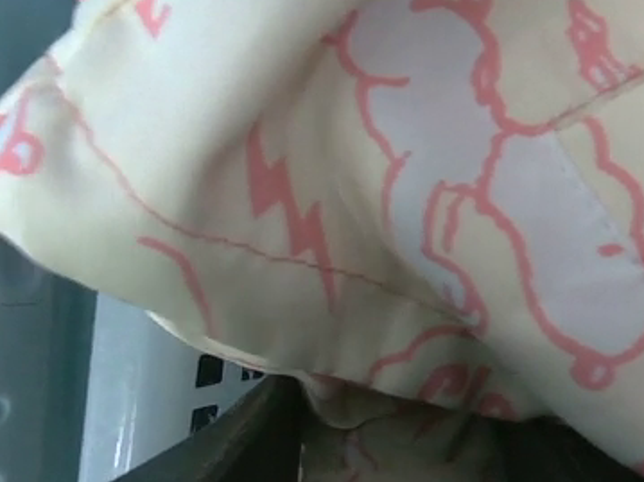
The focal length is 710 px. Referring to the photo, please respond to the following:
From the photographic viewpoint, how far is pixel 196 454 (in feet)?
0.336

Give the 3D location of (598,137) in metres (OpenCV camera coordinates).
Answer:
(0.039, -0.015, 0.097)

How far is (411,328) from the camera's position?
111mm

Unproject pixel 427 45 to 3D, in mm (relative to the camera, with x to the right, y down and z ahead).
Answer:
(15, -28, 103)

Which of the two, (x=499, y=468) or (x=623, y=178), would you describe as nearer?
(x=623, y=178)

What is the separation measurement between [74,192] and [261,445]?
1.84 inches

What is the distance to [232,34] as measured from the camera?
99 millimetres

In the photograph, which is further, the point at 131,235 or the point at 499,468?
the point at 499,468

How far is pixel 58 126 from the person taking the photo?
107mm

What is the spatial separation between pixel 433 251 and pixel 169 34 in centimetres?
4.7

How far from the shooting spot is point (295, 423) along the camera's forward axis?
0.135 metres

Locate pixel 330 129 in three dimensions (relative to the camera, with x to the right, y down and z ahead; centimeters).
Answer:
(0.2, -1.6, 10.6)

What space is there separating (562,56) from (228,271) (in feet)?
0.189

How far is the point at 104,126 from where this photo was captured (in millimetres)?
106

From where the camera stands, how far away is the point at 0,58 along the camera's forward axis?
0.152m

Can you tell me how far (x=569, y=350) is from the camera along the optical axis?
9.5cm

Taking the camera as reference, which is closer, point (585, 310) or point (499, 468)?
point (585, 310)

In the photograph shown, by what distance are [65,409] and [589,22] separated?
13.7 centimetres

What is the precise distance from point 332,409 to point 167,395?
29 millimetres

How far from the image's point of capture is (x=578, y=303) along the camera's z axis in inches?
3.75
